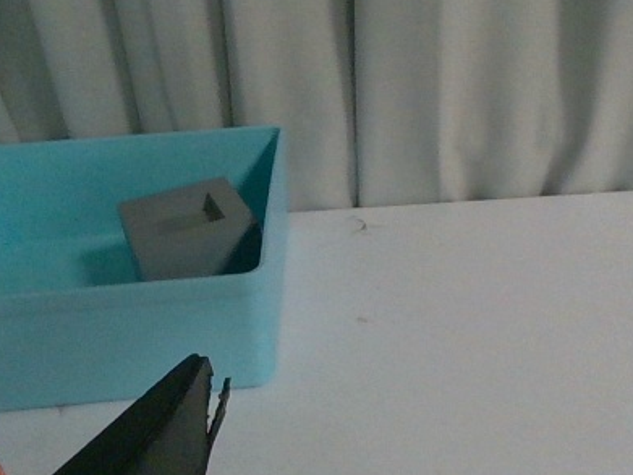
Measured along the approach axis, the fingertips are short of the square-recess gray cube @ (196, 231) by 32.7 centimetres.
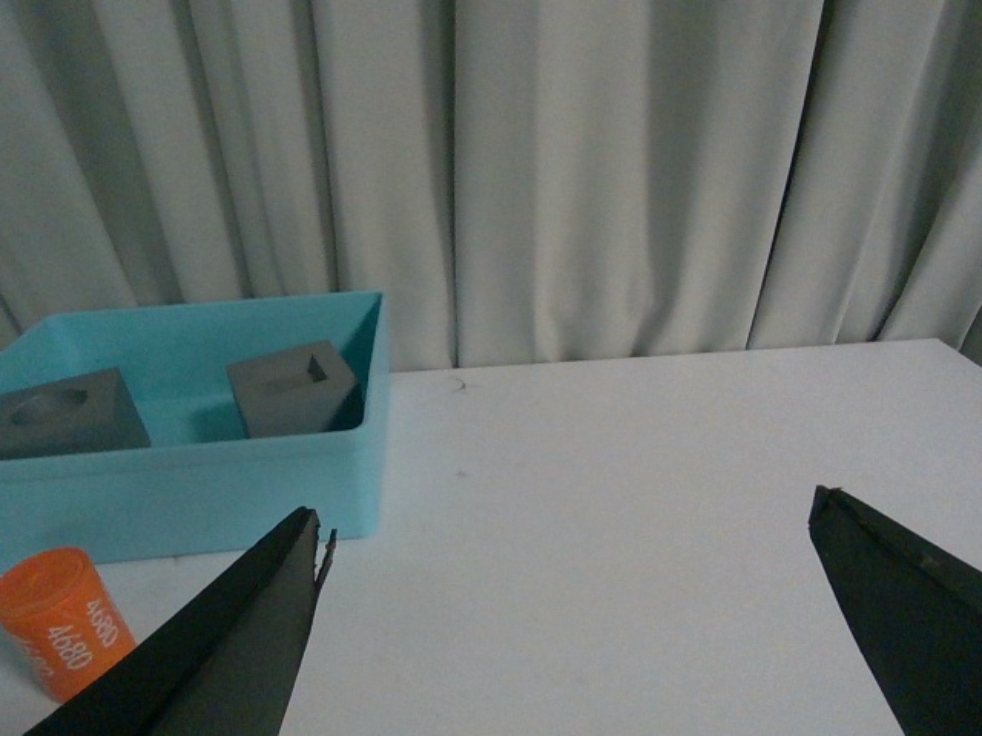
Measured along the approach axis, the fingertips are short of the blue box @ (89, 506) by 23.0 centimetres.
